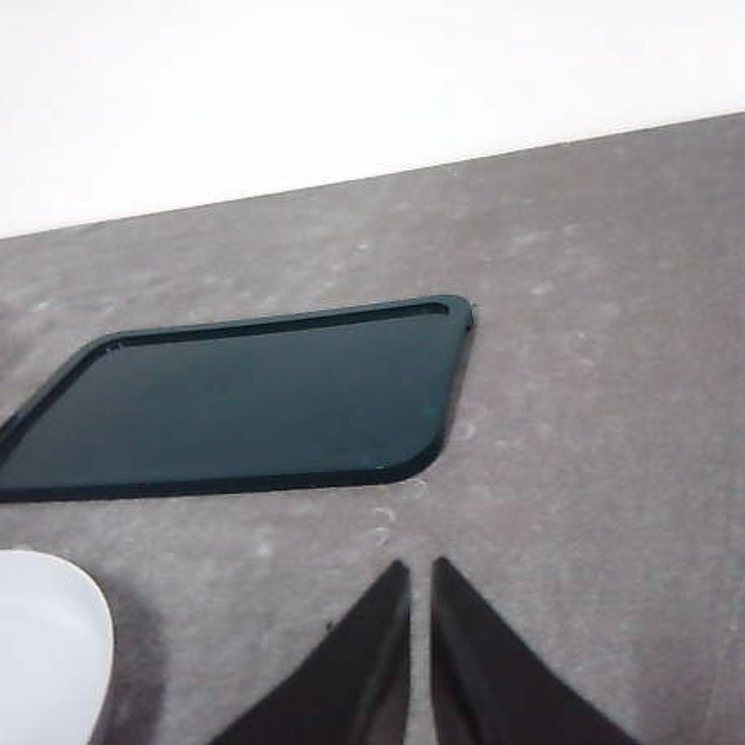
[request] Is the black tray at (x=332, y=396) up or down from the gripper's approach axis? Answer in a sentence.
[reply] Move down.
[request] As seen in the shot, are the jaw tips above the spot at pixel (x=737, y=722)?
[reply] Yes.
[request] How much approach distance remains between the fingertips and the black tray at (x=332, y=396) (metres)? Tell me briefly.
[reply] Looks like 0.266 metres.
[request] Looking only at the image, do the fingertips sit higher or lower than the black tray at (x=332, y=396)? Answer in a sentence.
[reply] The fingertips are lower in the image.
